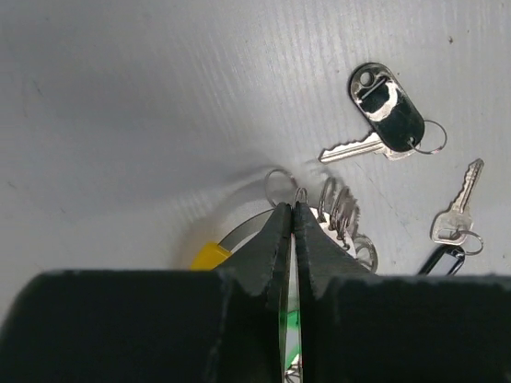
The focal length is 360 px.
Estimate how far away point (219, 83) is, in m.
0.155
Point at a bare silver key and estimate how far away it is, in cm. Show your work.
Pixel: (455, 219)
Edges: (443, 242), (482, 170)
Size in pixels = √((482 - 443)² + (242 - 170)²) = 82 px
Physical size ≈ 4.7 cm
Distance from the camera = focal length · physical size / size in pixels = 360 · 4.7 / 82 = 20.6 cm
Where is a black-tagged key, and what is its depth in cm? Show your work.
Pixel: (379, 97)
Edges: (367, 120), (406, 94)
Size in pixels = √((406 - 367)² + (120 - 94)²) = 47 px
Physical size ≈ 2.2 cm
Distance from the camera = focal length · physical size / size in pixels = 360 · 2.2 / 47 = 16.9 cm
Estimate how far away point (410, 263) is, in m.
0.214
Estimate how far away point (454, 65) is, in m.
0.175
